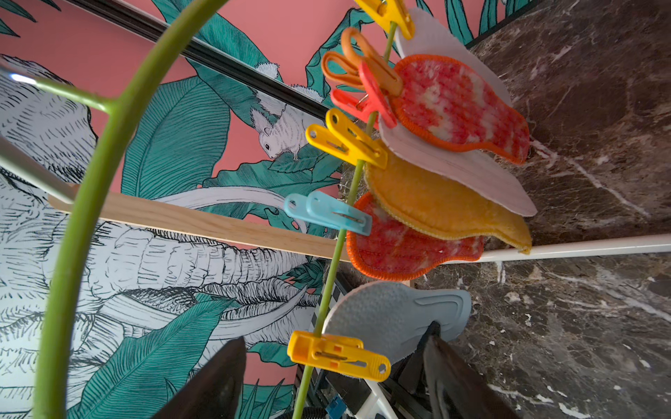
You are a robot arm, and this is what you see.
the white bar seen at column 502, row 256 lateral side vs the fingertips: Right
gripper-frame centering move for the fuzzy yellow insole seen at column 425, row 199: Right: 2.6 inches and up: 0.8 inches
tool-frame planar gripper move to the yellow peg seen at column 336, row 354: Right: 0.1 inches and down: 1.1 inches
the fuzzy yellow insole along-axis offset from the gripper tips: 3.8 inches
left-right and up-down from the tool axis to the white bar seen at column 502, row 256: Right: 7.9 inches and down: 3.1 inches
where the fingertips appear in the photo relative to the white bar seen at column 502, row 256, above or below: Below
